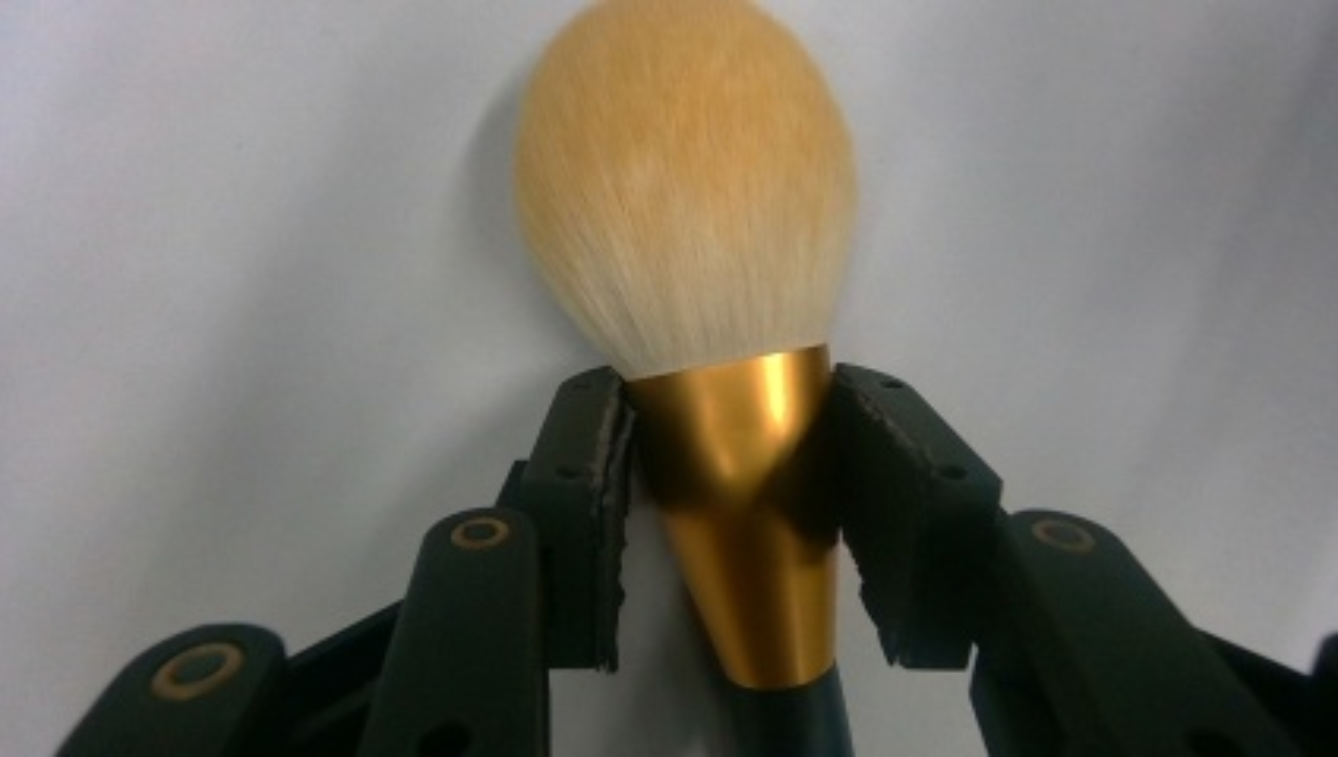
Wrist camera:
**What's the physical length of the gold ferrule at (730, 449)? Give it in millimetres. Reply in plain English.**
Physically, the gold ferrule at (730, 449) is about 39 millimetres in length.

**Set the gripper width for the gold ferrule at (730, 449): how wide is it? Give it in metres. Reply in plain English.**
In reality, the gold ferrule at (730, 449) is 0.020 metres wide.

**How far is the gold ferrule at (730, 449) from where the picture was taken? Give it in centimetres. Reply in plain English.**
The distance from the camera to the gold ferrule at (730, 449) is 7.9 centimetres.

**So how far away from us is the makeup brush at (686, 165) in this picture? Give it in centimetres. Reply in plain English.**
The estimated depth of the makeup brush at (686, 165) from the camera is 7.0 centimetres.

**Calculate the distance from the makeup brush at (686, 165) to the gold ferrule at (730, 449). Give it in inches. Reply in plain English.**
The 3D distance between the makeup brush at (686, 165) and the gold ferrule at (730, 449) comes to 1.2 inches.

